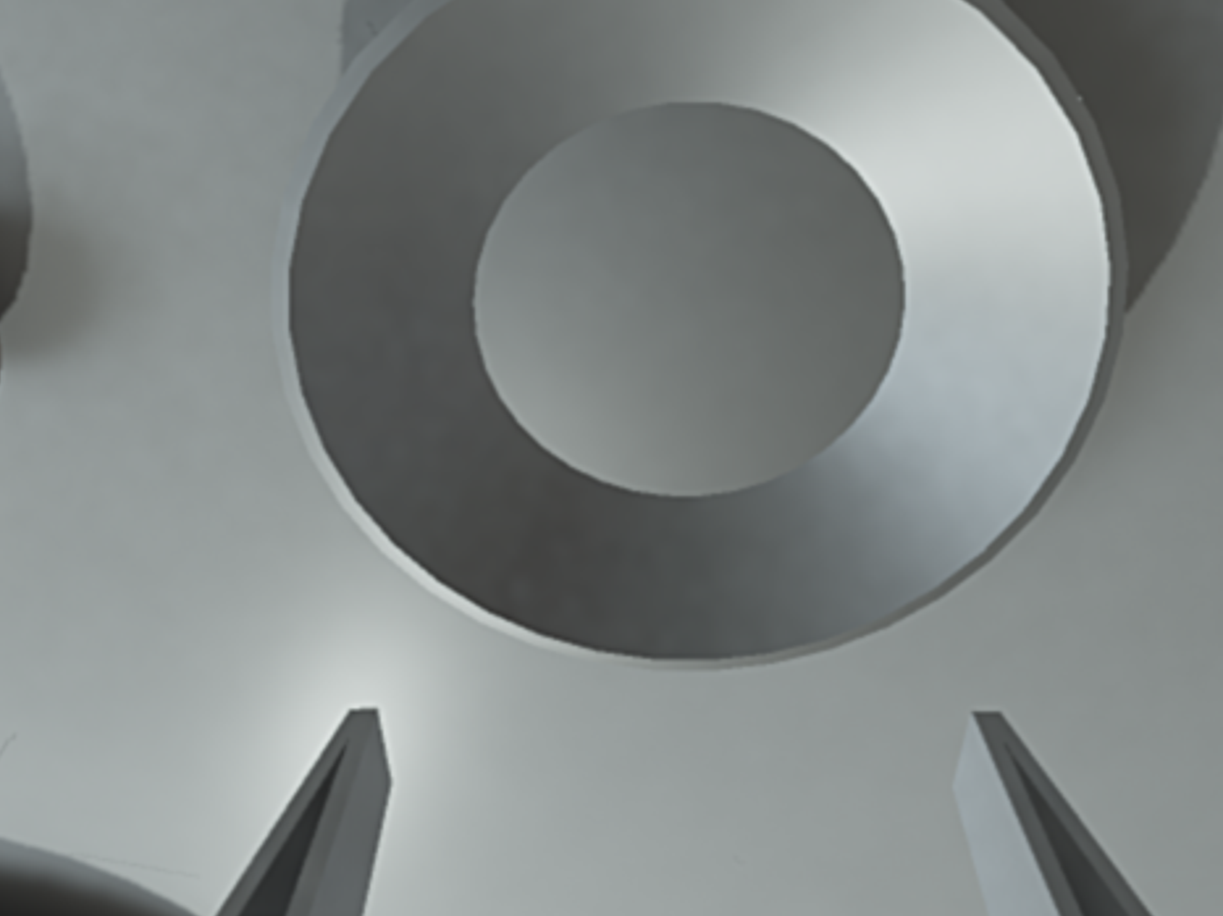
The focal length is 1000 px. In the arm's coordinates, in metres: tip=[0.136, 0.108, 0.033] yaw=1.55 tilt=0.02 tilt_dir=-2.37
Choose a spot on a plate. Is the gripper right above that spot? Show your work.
Plate: at (699, 282)
Where the gripper would land: (664, 370)
Gap right in the picture ≈ 0.007 m
Gap up in the picture ≈ 0.019 m
Picture right, in the arm's axes = (cos(yaw), sin(yaw)) = (cos(1.55), sin(1.55)) = (0.021, 1.000)
Picture up, in the arm's axes = (-sin(yaw), cos(yaw)) = (-1.000, 0.021)
Move = gap right · picture right + gap up · picture up = 0.007 · (0.021, 1.000) + 0.019 · (-1.000, 0.021) = (-0.019, 0.007) m
Target = tip + move = (0.136, 0.108) + (-0.019, 0.007) = (0.117, 0.115) m
Length of the move = √((-0.019)² + 0.007²) = 0.02025 m
Lined up (within 0.02 m)? 0.02025 ≥ 0.02, so no
